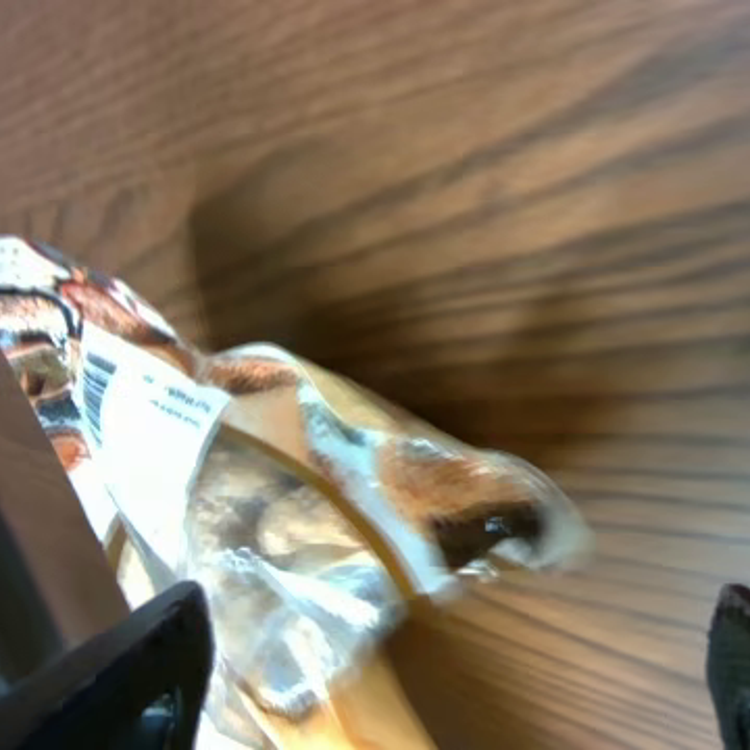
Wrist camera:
What direction, left or right, puts the gripper in line with the white barcode label at x=151, y=409? Answer: Left, judging by the image.
